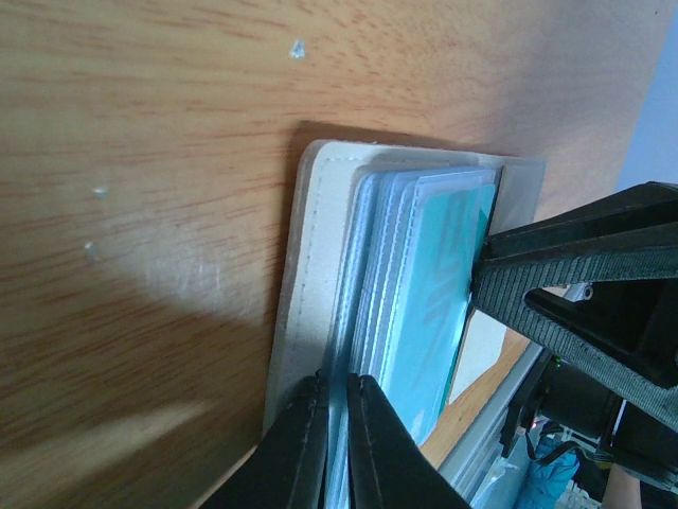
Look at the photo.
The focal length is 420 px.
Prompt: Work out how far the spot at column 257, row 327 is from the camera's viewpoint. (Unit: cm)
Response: Its depth is about 8.0 centimeters.

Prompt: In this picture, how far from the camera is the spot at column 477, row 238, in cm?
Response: The camera is 13.0 centimeters from the spot at column 477, row 238.

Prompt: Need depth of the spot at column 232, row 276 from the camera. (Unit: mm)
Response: 71 millimeters.

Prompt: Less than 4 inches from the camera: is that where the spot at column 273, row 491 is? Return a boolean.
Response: true

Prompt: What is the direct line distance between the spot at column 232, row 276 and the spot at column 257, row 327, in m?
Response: roughly 0.014 meters

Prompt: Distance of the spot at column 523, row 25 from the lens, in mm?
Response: Maybe 141 millimeters.

